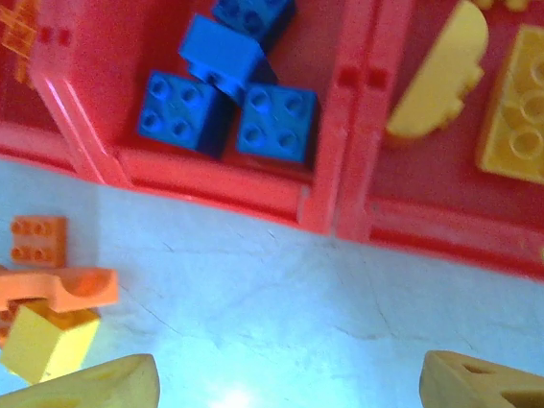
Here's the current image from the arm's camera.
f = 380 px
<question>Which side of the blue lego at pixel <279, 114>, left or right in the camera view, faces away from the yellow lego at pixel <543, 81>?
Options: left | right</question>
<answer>left</answer>
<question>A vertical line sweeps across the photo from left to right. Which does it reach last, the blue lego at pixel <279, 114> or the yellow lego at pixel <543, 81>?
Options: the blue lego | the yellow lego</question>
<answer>the yellow lego</answer>
